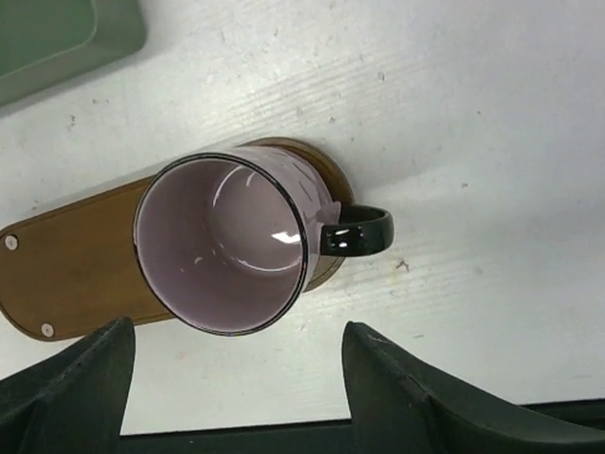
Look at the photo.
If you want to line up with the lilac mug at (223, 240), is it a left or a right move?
Should be left.

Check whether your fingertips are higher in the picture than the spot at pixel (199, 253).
No.

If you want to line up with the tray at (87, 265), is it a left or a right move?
Should be left.

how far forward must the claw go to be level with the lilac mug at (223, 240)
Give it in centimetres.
Roughly 13.2 centimetres ahead of the tips.

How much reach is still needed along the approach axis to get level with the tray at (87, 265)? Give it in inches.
Around 6.2 inches forward.

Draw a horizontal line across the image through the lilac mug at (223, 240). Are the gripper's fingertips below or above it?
The gripper's fingertips appear below the lilac mug at (223, 240) in the image.

